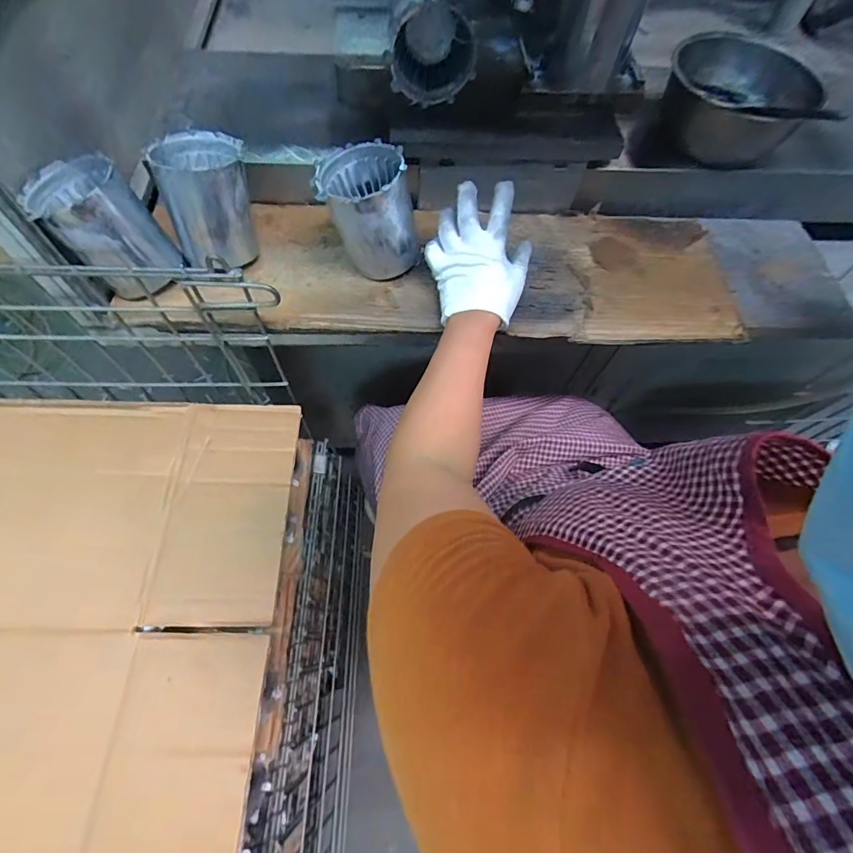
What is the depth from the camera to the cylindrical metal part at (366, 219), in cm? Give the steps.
Edge pixels: (357, 144), (380, 281)
Physical size across the view ~ 16.1 cm
Size in the image = sqrt((380 - 357)**2 + (281 - 144)**2) = 139 px
Focal length ~ 450 px
Distance = focal length * physical size / size in the image = 450 * 16.1 / 139 = 52.1 cm
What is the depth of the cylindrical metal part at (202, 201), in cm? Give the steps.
Edge pixels: (193, 131), (215, 268)
Physical size across the view ~ 16.1 cm
Size in the image = sqrt((215 - 193)**2 + (268 - 131)**2) = 139 px
Distance = focal length * physical size / size in the image = 450 * 16.1 / 139 = 52.1 cm
